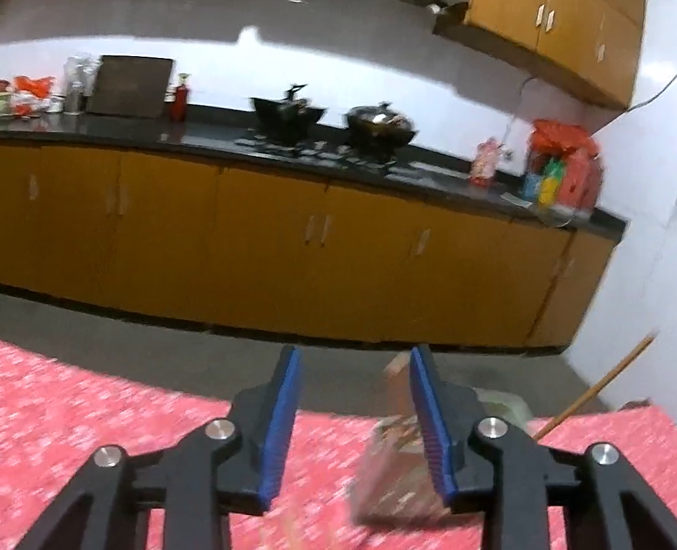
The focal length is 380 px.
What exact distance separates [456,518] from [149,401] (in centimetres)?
35.4

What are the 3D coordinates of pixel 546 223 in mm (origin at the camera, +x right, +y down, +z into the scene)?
(905, -221, 1488)

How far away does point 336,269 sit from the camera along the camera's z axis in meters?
1.445

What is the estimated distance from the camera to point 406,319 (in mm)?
1603

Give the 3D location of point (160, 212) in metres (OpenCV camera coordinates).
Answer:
(-0.631, -0.217, 1.240)

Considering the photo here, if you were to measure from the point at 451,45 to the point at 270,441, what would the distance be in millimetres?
2022

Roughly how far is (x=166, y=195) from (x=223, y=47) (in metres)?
0.816

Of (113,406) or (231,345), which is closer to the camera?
(113,406)

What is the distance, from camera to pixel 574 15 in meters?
1.253

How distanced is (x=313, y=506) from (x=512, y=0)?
184.2 centimetres

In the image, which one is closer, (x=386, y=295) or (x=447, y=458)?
(x=447, y=458)

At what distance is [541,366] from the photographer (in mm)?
1791

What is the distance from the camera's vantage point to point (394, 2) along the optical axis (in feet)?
4.897

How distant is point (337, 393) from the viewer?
137.6cm

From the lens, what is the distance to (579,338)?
182.1 centimetres

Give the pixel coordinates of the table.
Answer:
(47, 449)

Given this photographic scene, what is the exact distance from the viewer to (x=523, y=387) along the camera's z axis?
1.601 meters

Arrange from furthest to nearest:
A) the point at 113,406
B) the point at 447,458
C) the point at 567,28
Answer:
1. the point at 567,28
2. the point at 113,406
3. the point at 447,458
